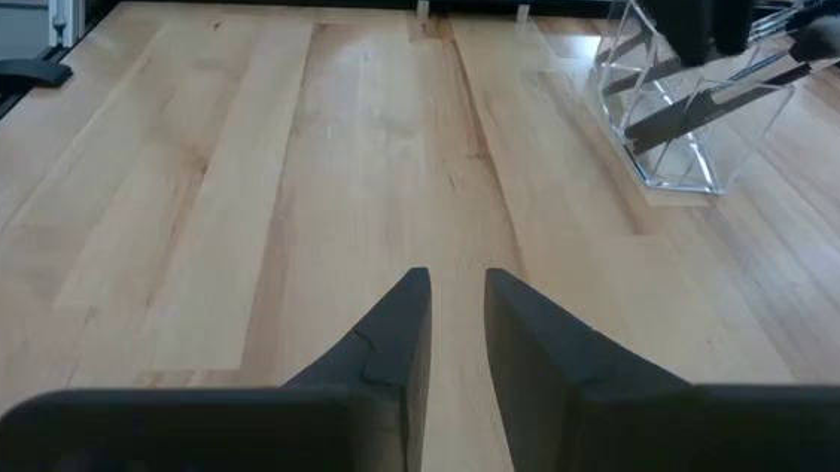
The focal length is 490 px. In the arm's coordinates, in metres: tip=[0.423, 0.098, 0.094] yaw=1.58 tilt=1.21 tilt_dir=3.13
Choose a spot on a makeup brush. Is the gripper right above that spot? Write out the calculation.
Makeup brush: pixel (837, 37)
Spot straight below the gripper: below the picture
Error right in the picture ≈ 0.216 m
Error up in the picture ≈ 0.185 m
Picture right, in the arm's axes = (cos(yaw), sin(yaw)) = (cos(1.58), sin(1.58)) = (-0.009, 1.000)
Picture up, in the arm's axes = (-sin(yaw), cos(yaw)) = (-1.000, -0.009)
Move = error right × picture right + error up × picture up = 0.216 × (-0.009, 1.000) + 0.185 × (-1.000, -0.009) = (-0.187, 0.214) m
New position = tip + move = (0.423, 0.098) + (-0.187, 0.214) = (0.236, 0.312) m
Distance to move = √((-0.187)² + 0.214²) = 0.284 m
Lined up (within 0.02 m)? 0.284 ≥ 0.02, so no
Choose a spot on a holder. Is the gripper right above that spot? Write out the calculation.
Holder: pixel (642, 91)
Spot straight below the gripper: below the picture
Error right in the picture ≈ 0.160 m
Error up in the picture ≈ 0.254 m
Picture right, in the arm's axes = (cos(yaw), sin(yaw)) = (cos(1.58), sin(1.58)) = (-0.009, 1.000)
Picture up, in the arm's axes = (-sin(yaw), cos(yaw)) = (-1.000, -0.009)
Move = error right × picture right + error up × picture up = 0.160 × (-0.009, 1.000) + 0.254 × (-1.000, -0.009) = (-0.255, 0.158) m
New position = tip + move = (0.423, 0.098) + (-0.255, 0.158) = (0.168, 0.256) m
Distance to move = √((-0.255)² + 0.158²) = 0.300 m
Lined up (within 0.02 m)? 0.300 ≥ 0.02, so no
